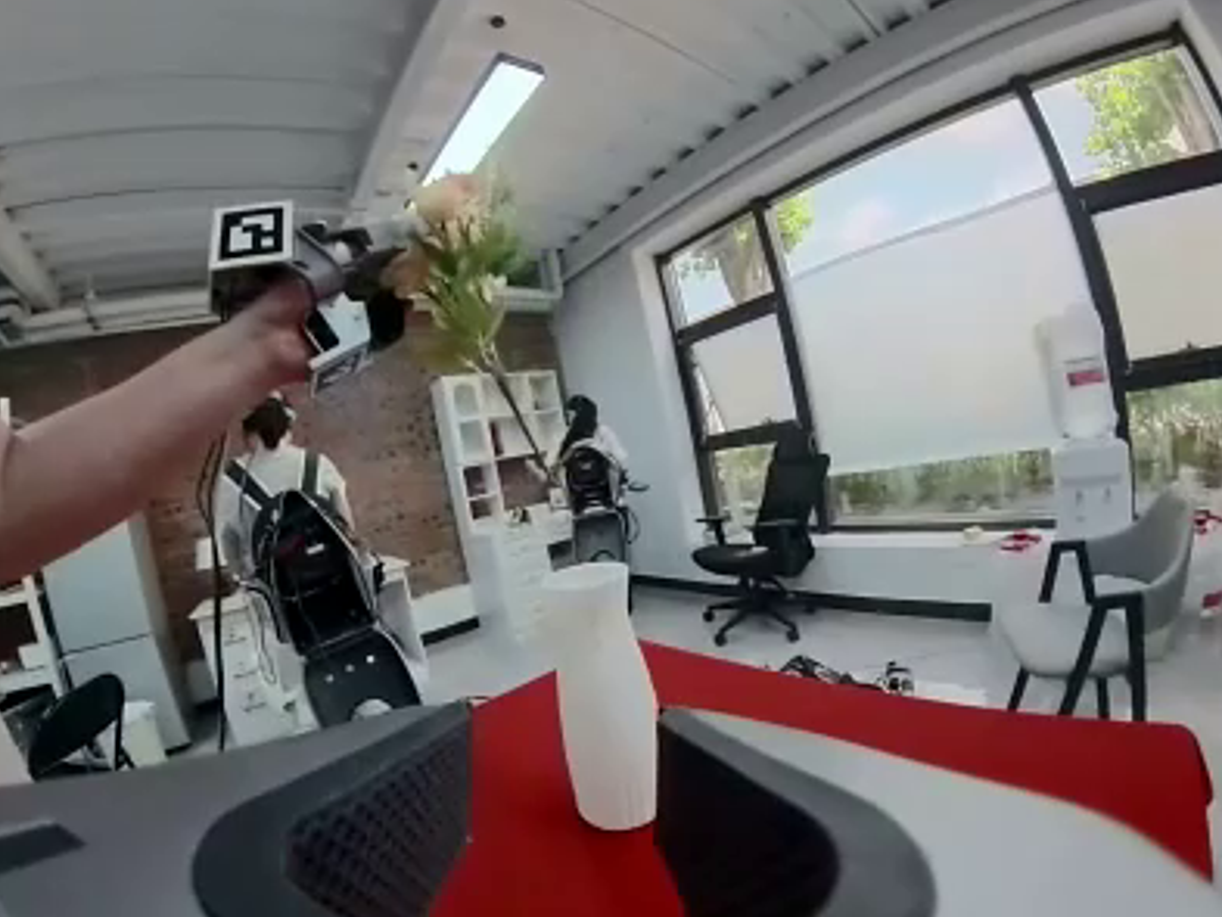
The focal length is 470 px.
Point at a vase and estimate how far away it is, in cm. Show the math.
Pixel: (598, 700)
Edge pixels: (557, 707), (655, 687)
Size in the image = sqrt((655 - 557)^2 + (707 - 687)^2) = 100 px
Physical size: about 8.6 cm
Distance from the camera = focal length * physical size / size in the image = 470 * 8.6 / 100 = 40.4 cm
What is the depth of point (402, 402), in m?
3.463
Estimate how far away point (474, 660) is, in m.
2.948
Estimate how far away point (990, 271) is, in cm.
180.5
